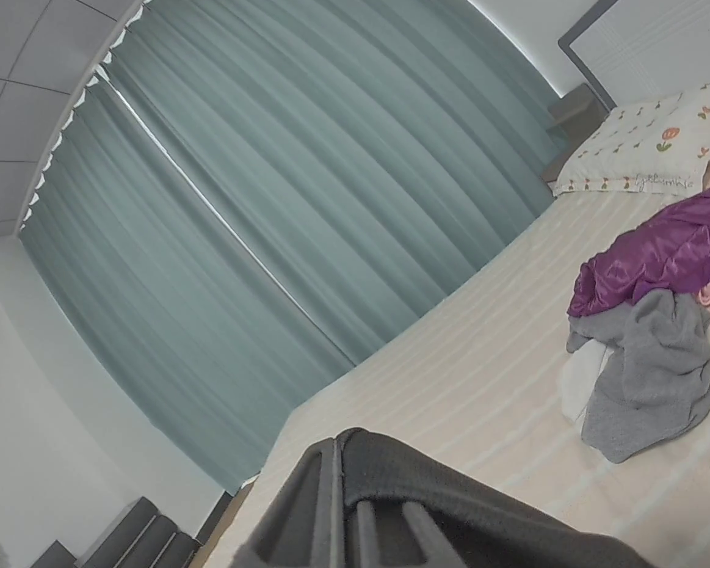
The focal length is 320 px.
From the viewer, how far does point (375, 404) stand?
3.006 feet

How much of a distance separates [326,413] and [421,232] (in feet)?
3.008

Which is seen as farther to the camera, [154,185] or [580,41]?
[154,185]

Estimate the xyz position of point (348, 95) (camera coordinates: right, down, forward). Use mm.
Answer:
(-21, -901, 1378)

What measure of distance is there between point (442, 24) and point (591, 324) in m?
1.569

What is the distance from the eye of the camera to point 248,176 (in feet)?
4.978

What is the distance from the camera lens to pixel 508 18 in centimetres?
109.0

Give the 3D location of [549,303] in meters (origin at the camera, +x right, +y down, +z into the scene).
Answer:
(0.440, 0.045, 0.653)

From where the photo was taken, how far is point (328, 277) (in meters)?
1.588

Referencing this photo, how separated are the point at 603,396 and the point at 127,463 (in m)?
2.585

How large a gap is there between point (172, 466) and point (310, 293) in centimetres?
178.4

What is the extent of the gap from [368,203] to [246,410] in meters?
1.461

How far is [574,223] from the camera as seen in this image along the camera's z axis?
2.737 ft

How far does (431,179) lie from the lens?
4.687ft

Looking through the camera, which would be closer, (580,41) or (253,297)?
(580,41)

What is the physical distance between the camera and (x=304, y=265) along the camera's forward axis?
1587 mm

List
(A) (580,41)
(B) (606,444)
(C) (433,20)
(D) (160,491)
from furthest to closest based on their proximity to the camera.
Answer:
(D) (160,491) → (C) (433,20) → (A) (580,41) → (B) (606,444)

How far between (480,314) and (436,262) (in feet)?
2.139

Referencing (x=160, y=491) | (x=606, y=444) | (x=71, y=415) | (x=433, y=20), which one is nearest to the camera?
(x=606, y=444)

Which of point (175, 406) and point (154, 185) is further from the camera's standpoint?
point (175, 406)

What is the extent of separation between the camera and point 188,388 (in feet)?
6.200

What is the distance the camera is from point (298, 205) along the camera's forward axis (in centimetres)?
152.3

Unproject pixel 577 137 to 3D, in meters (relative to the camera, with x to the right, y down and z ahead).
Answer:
(1.062, -0.683, 1.238)
